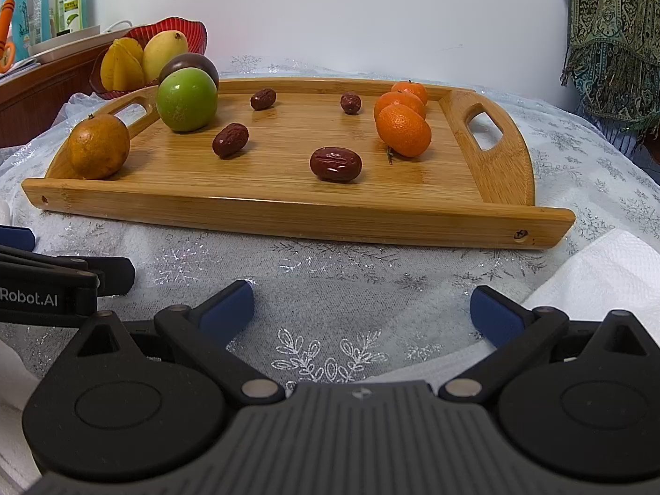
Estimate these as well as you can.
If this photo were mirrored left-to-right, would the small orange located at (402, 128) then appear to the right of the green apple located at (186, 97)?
no

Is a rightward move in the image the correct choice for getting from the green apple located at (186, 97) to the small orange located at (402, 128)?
yes

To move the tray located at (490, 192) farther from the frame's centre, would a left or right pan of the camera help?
left

